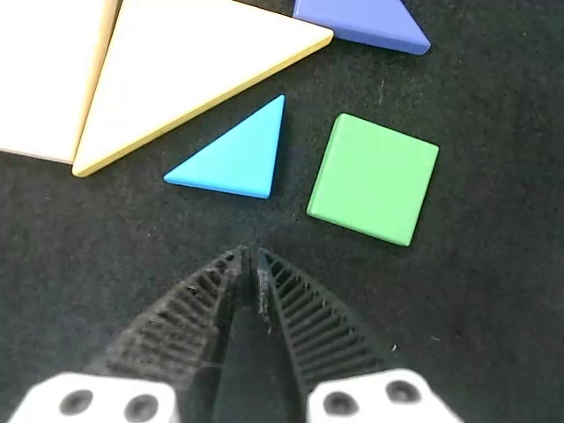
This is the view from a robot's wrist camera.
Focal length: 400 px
Query: distance camera the purple triangle seen at (361, 20)
Give it in mm. A rough figure will do. Just the number.
Result: 136
Query: What is the direct line distance between the yellow triangle seen at (189, 61) and the green square seen at (372, 177)? Give it in mm. A rough figure will do. Just the number.
Result: 71
